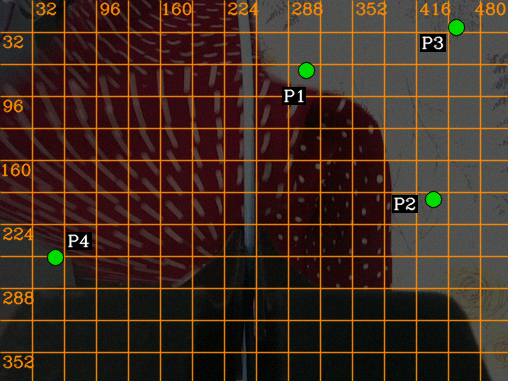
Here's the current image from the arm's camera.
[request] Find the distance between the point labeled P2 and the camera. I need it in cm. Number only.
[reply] 22.0
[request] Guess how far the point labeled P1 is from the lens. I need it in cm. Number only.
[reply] 26.1
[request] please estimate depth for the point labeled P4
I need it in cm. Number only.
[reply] 35.3
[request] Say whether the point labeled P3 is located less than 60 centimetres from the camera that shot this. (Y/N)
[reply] Y.
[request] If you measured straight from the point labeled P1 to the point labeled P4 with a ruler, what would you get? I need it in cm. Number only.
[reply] 33.7
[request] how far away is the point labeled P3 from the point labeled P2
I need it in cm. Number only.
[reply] 12.6
